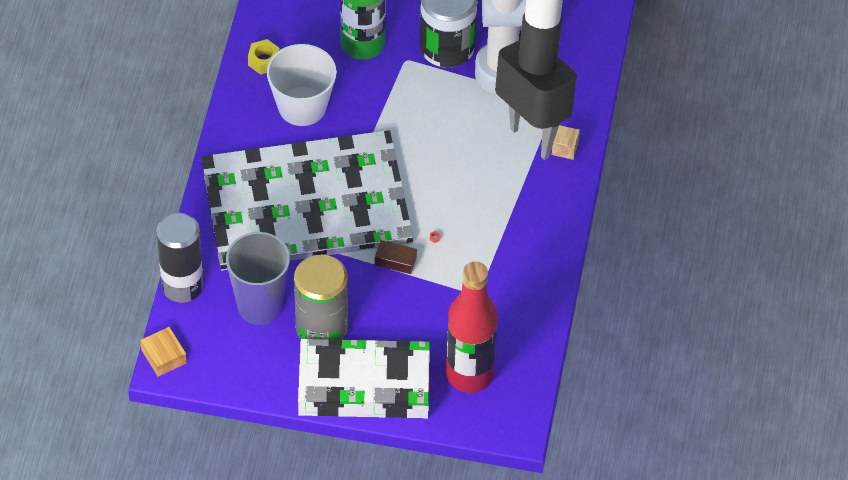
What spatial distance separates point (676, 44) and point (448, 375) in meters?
1.573

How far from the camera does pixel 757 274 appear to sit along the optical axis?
17.410 ft

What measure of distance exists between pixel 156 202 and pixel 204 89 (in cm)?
23.9

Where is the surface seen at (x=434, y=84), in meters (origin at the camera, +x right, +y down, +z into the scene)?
(0.014, -0.207, 4.385)

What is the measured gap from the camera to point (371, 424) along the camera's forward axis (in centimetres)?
409.4

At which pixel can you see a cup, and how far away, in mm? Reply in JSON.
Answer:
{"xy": [301, 82], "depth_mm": 4368}

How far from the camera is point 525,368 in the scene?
4143 mm

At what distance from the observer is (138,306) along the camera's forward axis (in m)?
5.254

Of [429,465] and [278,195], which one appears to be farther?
[429,465]

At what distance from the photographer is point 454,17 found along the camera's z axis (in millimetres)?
4311

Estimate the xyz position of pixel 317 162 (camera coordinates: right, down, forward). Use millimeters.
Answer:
(-139, -101, 4294)

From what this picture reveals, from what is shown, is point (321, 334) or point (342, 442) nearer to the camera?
point (321, 334)

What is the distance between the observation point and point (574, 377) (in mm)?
5194

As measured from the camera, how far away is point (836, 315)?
17.276ft

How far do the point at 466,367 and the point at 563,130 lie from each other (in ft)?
1.329

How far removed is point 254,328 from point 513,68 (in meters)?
0.573

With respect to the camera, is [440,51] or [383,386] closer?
[383,386]

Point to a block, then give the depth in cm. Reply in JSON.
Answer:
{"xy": [163, 351], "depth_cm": 412.0}

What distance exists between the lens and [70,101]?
5474 mm
